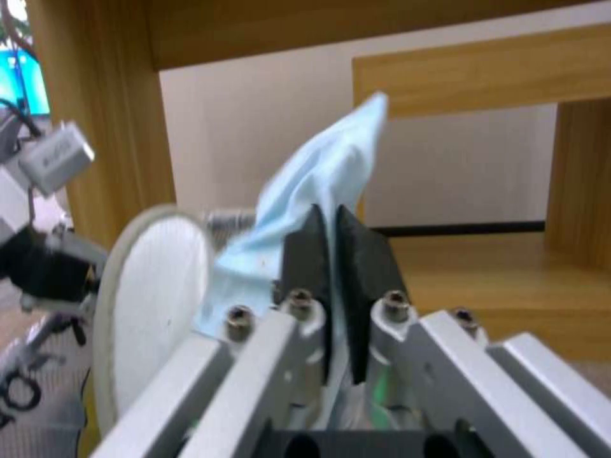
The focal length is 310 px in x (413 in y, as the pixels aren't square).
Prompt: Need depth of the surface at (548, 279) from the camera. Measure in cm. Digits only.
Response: 74.9

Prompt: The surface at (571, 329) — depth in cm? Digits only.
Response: 64.1

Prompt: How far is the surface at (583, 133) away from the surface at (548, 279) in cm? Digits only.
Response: 30.7

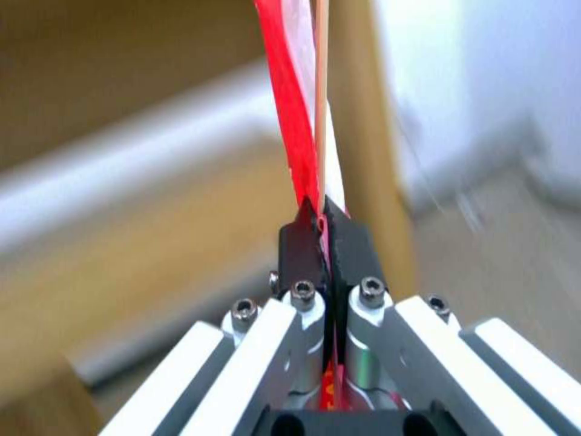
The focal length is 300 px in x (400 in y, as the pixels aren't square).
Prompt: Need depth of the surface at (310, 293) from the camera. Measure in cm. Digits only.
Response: 9.1

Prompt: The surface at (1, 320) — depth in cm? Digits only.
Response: 34.6

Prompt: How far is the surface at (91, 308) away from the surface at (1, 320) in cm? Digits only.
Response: 9.8

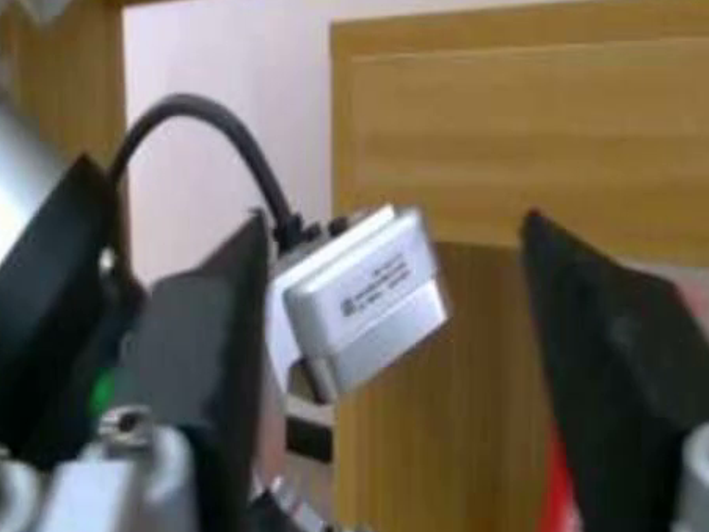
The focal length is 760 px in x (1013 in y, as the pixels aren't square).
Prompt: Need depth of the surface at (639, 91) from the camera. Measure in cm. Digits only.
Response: 36.4

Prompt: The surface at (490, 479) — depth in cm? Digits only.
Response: 58.0

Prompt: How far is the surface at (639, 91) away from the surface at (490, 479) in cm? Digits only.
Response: 28.5

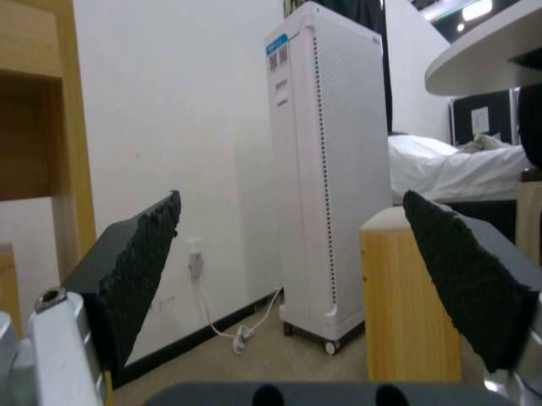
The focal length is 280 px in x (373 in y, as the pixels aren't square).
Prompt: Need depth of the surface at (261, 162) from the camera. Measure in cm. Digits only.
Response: 163.0

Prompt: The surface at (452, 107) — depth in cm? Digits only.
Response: 397.9

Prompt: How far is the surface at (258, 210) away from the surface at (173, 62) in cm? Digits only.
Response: 73.2

